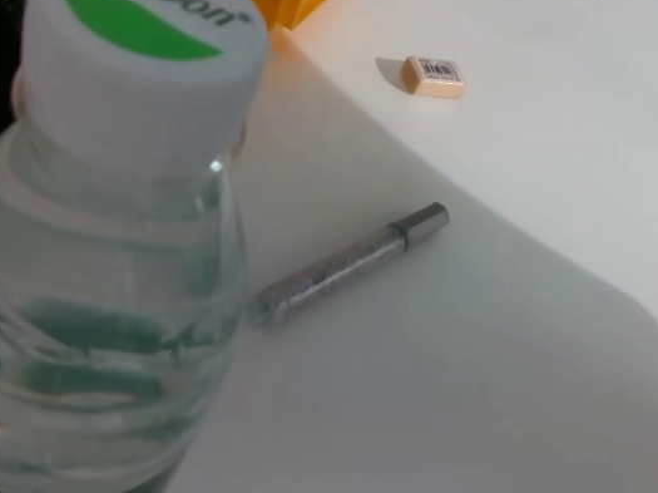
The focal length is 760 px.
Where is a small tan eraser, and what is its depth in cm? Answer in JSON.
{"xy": [429, 78], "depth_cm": 42.0}
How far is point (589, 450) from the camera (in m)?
0.306
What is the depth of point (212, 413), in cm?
25.9
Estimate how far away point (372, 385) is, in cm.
28.9
